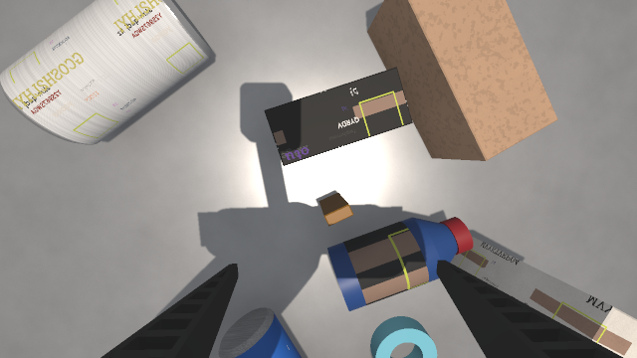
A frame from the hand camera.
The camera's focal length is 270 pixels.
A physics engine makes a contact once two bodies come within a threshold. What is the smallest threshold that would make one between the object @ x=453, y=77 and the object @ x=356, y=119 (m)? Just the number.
0.03
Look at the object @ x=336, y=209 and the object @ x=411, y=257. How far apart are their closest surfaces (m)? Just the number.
0.03
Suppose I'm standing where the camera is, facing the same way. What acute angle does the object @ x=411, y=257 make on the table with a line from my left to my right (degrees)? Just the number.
19
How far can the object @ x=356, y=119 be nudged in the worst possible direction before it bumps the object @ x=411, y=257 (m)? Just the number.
0.08
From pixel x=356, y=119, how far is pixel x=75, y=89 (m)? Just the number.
0.18
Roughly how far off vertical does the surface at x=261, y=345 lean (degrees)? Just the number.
55
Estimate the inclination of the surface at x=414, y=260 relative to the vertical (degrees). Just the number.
77
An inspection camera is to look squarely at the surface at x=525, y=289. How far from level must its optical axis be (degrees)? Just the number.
0
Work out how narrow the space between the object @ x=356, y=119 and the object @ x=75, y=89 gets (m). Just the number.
0.07
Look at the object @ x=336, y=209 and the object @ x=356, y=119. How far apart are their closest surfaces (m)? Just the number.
0.04
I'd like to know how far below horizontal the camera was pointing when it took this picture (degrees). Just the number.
83
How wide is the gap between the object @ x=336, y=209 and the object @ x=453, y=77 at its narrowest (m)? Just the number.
0.09
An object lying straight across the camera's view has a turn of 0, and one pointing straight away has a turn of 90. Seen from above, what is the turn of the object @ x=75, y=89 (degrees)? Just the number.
37
